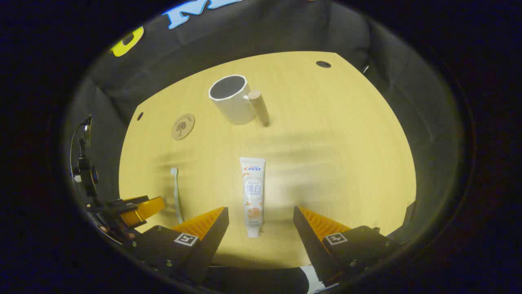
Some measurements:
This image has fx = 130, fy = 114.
<question>I'm about to grab the toothpaste. How wide is it? [centimeters]</question>
<answer>3.7</answer>
<question>How far do you reckon the toothpaste at (253, 193) is from the cup at (231, 99)? [centimeters]</question>
<answer>19.2</answer>
<question>Could you estimate how far the cup is from the camera? [centimeters]</question>
<answer>21.4</answer>
